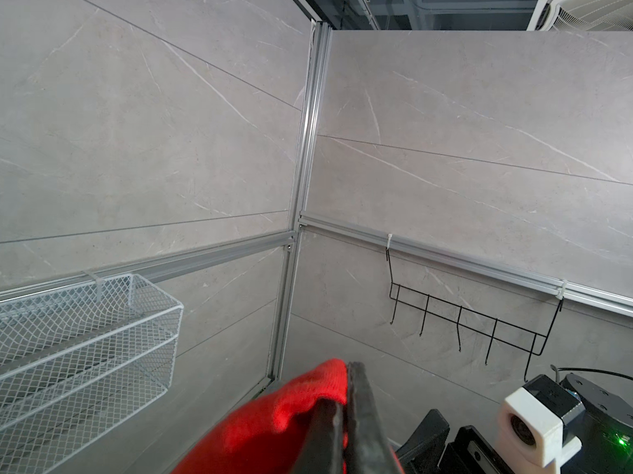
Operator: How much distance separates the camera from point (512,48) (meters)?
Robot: approximately 0.513 meters
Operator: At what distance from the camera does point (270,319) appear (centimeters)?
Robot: approximately 84.8 centimeters
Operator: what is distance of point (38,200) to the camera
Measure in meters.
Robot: approximately 0.346 meters
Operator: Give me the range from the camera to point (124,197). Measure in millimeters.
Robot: approximately 420 millimeters
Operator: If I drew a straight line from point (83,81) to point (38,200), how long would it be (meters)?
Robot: approximately 0.137 meters
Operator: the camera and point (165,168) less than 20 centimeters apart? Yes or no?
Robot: no
